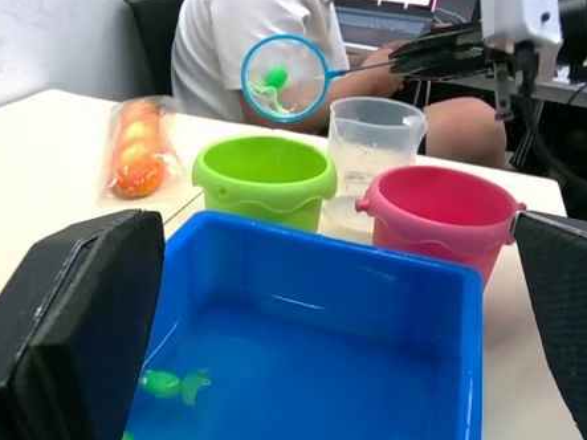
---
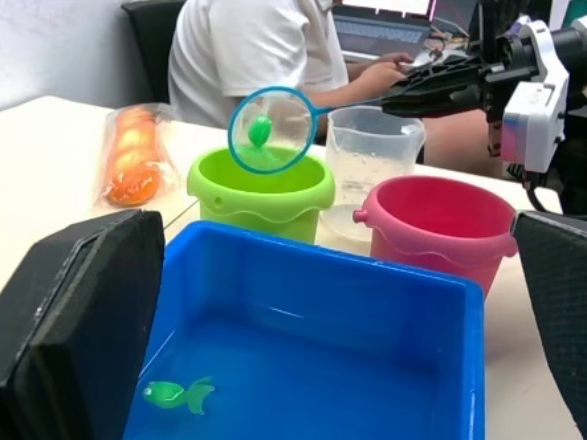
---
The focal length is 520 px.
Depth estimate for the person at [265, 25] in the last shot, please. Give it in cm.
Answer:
The person at [265, 25] in the last shot sits about 90.6 cm away.
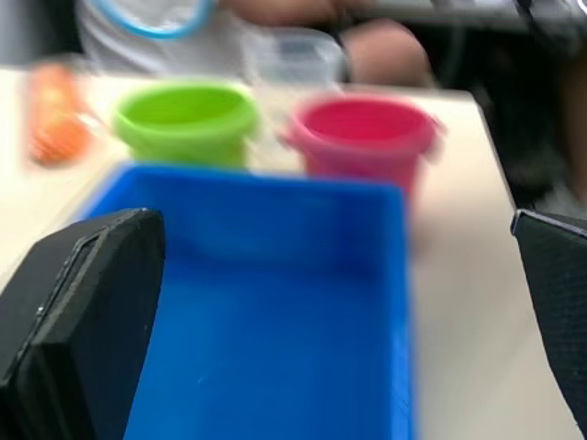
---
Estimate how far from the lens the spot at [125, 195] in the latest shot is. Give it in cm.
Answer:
33.5 cm or so.
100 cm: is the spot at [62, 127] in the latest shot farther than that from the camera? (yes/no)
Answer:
no
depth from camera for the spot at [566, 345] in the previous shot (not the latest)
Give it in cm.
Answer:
Depth: 7.8 cm.
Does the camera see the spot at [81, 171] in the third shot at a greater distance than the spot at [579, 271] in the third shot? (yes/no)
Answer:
yes
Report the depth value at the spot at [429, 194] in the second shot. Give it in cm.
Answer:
Somewhere near 37.3 cm.
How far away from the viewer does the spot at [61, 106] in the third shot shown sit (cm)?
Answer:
54.8 cm, roughly.
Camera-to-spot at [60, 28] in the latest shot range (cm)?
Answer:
Approximately 96.3 cm.
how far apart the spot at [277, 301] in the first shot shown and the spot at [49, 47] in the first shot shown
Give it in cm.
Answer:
Estimated: 67.1 cm.
